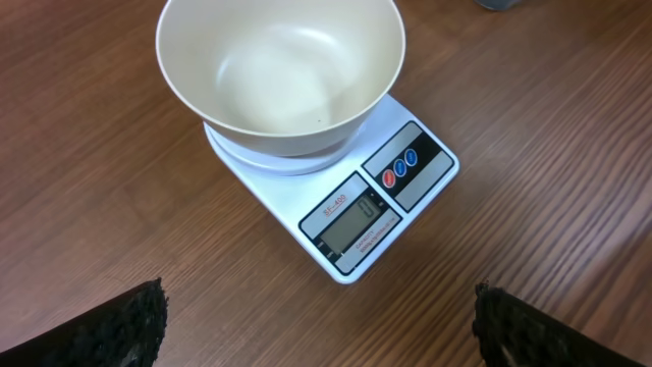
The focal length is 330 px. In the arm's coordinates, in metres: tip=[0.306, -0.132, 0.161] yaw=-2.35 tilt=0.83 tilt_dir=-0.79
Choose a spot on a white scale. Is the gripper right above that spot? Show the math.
White scale: at (344, 194)
Where the gripper would land: (321, 310)
Gap right in the picture ≈ 0.018 m
Gap up in the picture ≈ 0.088 m
Picture right, in the arm's axes = (cos(yaw), sin(yaw)) = (cos(-2.35), sin(-2.35)) = (-0.703, -0.711)
Picture up, in the arm's axes = (-sin(yaw), cos(yaw)) = (0.711, -0.703)
Move = gap right × picture right + gap up × picture up = 0.018 × (-0.703, -0.711) + 0.088 × (0.711, -0.703) = (0.050, -0.075) m
Target = tip + move = (0.306, -0.132) + (0.050, -0.075) = (0.356, -0.207) m
Length of the move = √(0.050² + (-0.075)²) = 0.090 m
Lined up (within 0.02 m)? 0.090 ≥ 0.02, so no
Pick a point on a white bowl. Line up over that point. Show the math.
White bowl: at (281, 66)
Where the gripper would land: (321, 310)
Gap right in the picture ≈ -0.037 m
Gap up in the picture ≈ 0.197 m
Picture right, in the arm's axes = (cos(yaw), sin(yaw)) = (cos(-2.35), sin(-2.35)) = (-0.703, -0.711)
Picture up, in the arm's axes = (-sin(yaw), cos(yaw)) = (0.711, -0.703)
Move = gap right × picture right + gap up × picture up = -0.037 × (-0.703, -0.711) + 0.197 × (0.711, -0.703) = (0.166, -0.112) m
Target = tip + move = (0.306, -0.132) + (0.166, -0.112) = (0.472, -0.244) m
Length of the move = √(0.166² + (-0.112)²) = 0.200 m
Lined up already (within 0.02 m)? 0.200 ≥ 0.02, so no
